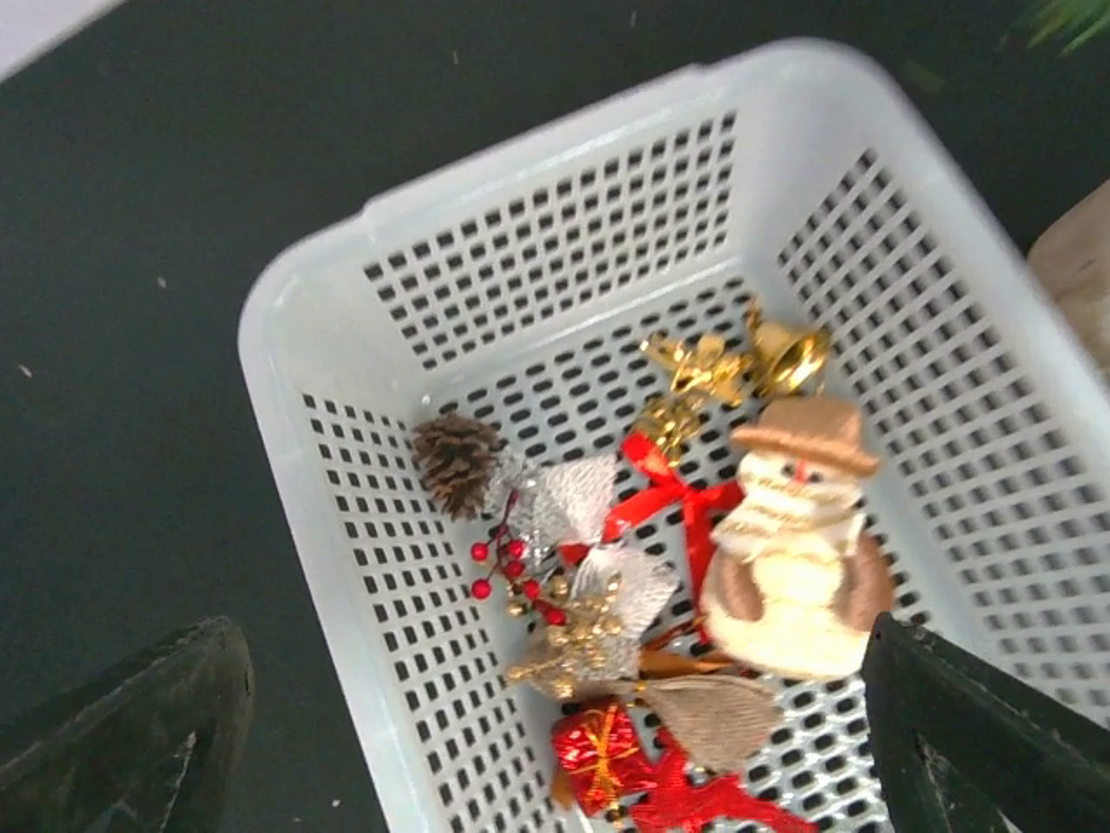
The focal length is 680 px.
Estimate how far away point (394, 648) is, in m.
0.238
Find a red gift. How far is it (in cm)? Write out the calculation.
Location: (595, 741)
Edges: (580, 713), (621, 795)
Span in pixels = √((621 - 580)² + (795 - 713)²) = 92 px
True span ≈ 3.4 cm
Distance = focal length × true span / span in pixels = 680 × 3.4 / 92 = 25.1 cm
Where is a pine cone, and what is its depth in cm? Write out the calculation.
Location: (457, 446)
Edges: (436, 501), (466, 416)
Span in pixels = √((466 - 436)² + (501 - 416)²) = 90 px
True span ≈ 4.2 cm
Distance = focal length × true span / span in pixels = 680 × 4.2 / 90 = 31.7 cm
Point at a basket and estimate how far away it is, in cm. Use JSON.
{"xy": [495, 290], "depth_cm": 31.2}
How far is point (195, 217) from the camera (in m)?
0.383
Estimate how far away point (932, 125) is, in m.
0.367
